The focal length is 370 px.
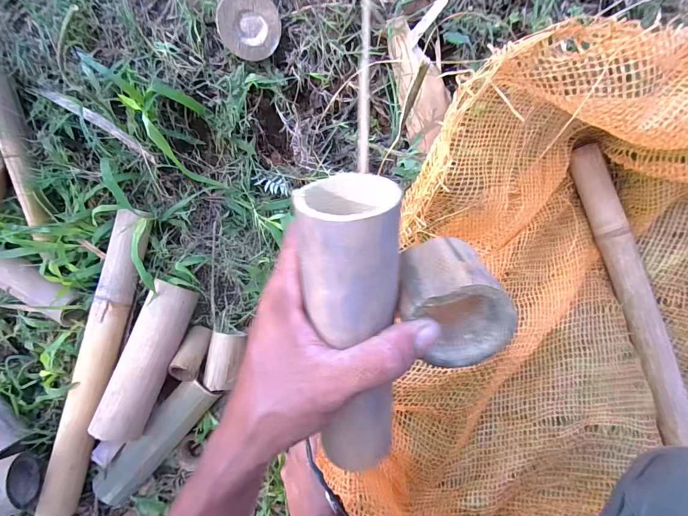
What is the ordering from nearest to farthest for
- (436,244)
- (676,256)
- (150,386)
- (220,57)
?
1. (436,244)
2. (220,57)
3. (150,386)
4. (676,256)

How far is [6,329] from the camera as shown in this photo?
0.538 metres

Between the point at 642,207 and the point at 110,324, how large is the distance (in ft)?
2.417

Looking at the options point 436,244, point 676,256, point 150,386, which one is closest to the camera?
point 436,244

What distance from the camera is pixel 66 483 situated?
1.536 ft

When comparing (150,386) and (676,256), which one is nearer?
(150,386)

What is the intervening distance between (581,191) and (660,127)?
22.5 centimetres

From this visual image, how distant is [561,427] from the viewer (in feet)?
1.550

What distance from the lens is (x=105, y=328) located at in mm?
478

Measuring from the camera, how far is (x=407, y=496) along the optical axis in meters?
0.484

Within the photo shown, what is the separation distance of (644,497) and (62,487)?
2.098 feet

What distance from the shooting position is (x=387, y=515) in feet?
1.395

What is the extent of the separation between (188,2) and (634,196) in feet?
2.017

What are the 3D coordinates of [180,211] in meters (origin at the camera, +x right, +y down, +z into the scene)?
(-0.228, -0.066, 0.498)

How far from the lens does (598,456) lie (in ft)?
1.592

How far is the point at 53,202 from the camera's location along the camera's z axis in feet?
1.611

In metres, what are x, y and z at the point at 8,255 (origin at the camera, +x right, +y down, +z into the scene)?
(-0.460, -0.004, 0.487)

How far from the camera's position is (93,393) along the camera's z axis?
0.478 meters

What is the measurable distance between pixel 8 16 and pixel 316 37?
1.197ft

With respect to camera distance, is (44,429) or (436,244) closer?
(436,244)

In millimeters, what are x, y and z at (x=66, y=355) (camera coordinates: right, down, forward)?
(-394, 137, 510)

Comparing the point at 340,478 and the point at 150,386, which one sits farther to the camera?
the point at 150,386

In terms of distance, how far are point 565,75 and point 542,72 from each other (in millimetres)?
19
